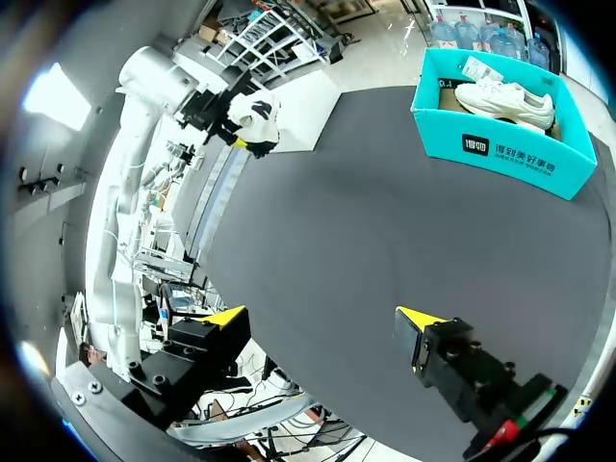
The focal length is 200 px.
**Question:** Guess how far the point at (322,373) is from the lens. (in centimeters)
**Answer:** 42.6 centimeters

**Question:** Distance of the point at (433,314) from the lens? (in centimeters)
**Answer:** 33.1 centimeters

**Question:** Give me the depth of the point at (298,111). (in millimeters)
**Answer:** 556 millimeters

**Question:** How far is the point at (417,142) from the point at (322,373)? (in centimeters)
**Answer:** 63.5 centimeters

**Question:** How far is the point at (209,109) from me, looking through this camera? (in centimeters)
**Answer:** 30.3 centimeters

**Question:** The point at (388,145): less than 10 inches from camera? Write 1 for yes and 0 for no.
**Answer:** 0

